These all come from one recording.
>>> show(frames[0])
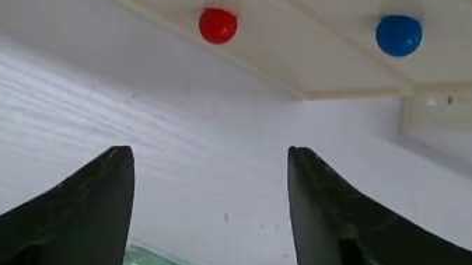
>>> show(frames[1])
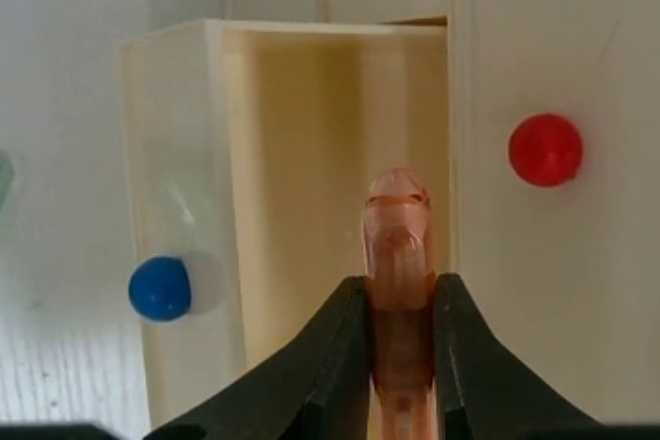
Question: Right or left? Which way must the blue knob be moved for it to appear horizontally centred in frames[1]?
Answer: right

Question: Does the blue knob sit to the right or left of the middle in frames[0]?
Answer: right

